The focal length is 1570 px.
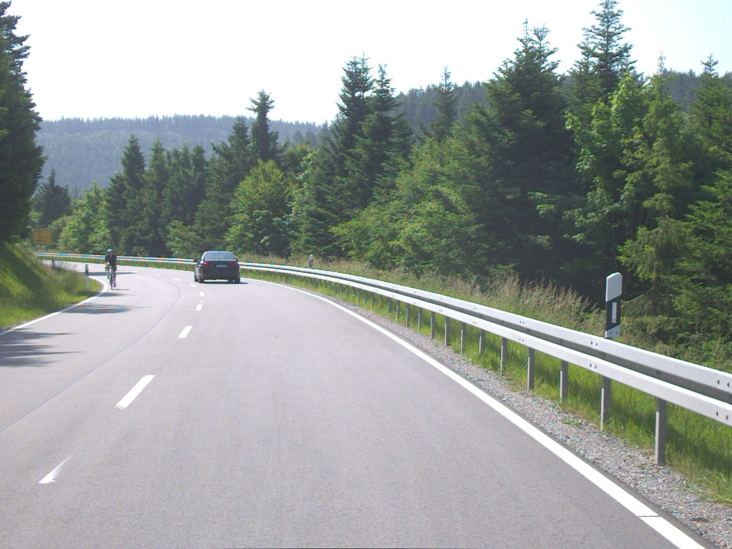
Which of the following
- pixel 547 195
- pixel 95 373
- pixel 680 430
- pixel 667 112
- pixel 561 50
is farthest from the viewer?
pixel 561 50

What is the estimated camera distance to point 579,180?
50541mm

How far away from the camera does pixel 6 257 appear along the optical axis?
53.6 m

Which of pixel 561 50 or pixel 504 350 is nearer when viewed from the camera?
pixel 504 350

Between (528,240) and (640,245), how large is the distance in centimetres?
661

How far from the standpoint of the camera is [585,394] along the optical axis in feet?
52.5

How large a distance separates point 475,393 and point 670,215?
3200cm

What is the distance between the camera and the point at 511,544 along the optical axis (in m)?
8.17

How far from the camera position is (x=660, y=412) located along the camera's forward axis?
13.4 metres

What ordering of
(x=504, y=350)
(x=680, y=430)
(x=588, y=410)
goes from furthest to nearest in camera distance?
1. (x=504, y=350)
2. (x=588, y=410)
3. (x=680, y=430)

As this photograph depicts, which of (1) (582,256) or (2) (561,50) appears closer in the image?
(1) (582,256)

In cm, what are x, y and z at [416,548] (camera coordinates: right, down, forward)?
(26, 140, 809)

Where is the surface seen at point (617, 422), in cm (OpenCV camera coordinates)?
(214, 125, 1341)

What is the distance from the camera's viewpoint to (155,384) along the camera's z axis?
696 inches

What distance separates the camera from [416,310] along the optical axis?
3356cm

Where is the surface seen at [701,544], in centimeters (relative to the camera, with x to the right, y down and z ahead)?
(174, 139, 817)

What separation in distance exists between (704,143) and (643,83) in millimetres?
2825

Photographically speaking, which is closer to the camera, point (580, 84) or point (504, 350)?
point (504, 350)

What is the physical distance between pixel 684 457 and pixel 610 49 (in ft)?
159

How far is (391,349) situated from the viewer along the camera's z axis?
2373cm

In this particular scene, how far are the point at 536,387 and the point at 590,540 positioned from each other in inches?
370

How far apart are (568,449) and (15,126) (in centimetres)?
5018

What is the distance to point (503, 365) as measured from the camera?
66.3 feet
